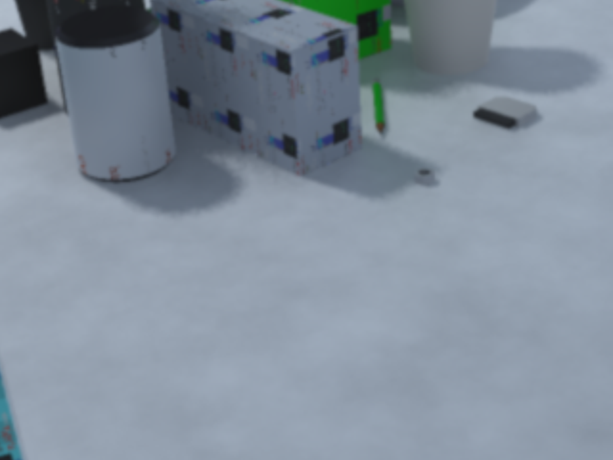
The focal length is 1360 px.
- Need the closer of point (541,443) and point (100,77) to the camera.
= point (541,443)
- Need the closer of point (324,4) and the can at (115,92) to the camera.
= can at (115,92)
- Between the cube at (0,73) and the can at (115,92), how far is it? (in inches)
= 7.0
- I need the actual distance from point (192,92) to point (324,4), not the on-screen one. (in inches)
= 5.7
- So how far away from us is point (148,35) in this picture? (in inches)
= 36.8
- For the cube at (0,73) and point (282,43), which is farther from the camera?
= cube at (0,73)
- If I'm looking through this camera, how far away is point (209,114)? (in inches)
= 40.4
